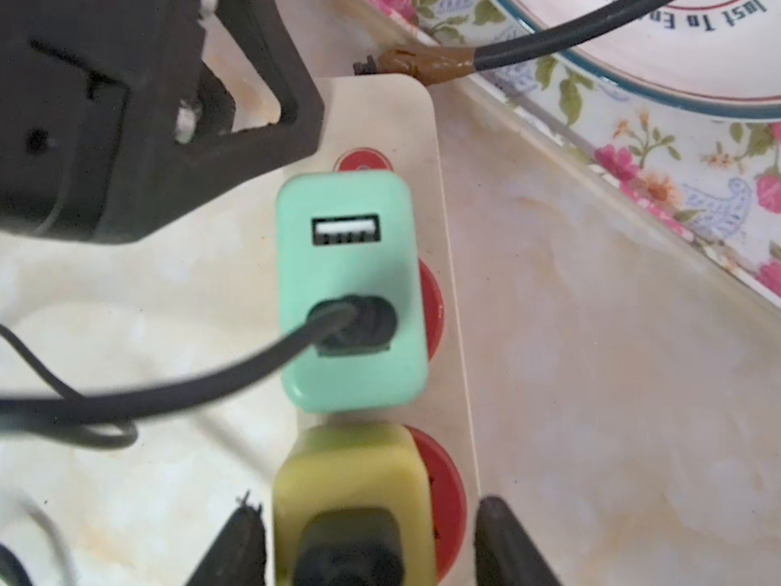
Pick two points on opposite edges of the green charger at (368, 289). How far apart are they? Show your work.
Physical size ≈ 2.5 cm
Edges: (280, 296), (419, 286)
Size in the image = √((419 - 280)² + (296 - 286)²) = 139 px
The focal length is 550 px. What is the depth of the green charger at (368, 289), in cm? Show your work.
Depth = focal length · physical size / size in the image = 550 · 2.5 / 139 = 9.9 cm
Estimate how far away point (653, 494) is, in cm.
17.0
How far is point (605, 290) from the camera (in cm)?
18.6
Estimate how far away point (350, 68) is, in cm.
20.1
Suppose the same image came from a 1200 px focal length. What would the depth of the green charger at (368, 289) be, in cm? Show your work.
Depth = focal length · physical size / size in the image = 1200 · 2.5 / 139 = 21.6 cm
